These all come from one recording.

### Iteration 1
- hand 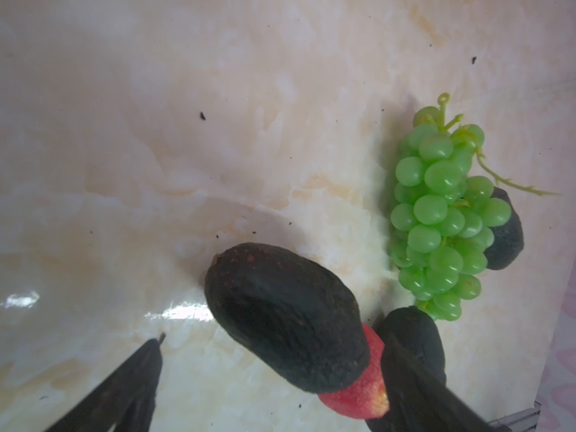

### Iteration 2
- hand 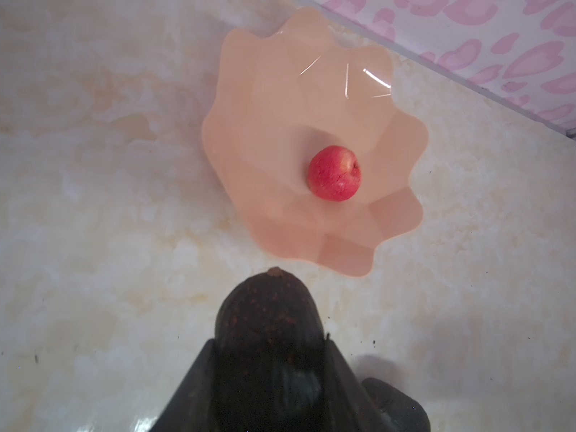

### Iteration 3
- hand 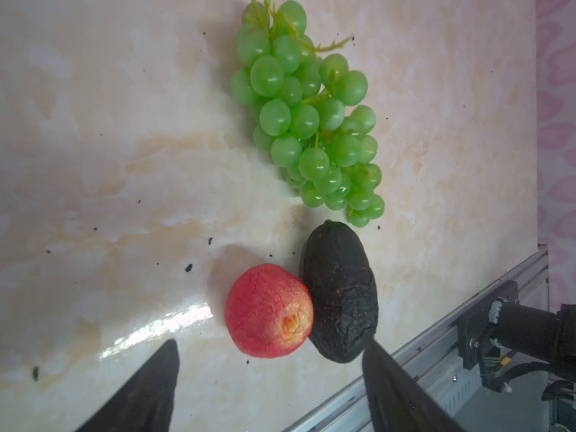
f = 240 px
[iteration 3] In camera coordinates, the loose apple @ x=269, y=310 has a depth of 13 cm.
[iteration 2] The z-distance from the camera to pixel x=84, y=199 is 20 cm.
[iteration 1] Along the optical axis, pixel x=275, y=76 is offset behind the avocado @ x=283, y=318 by 3 cm.
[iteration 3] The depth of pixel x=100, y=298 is 12 cm.
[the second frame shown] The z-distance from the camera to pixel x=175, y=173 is 24 cm.
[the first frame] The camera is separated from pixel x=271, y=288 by 10 cm.
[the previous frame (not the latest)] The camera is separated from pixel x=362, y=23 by 39 cm.
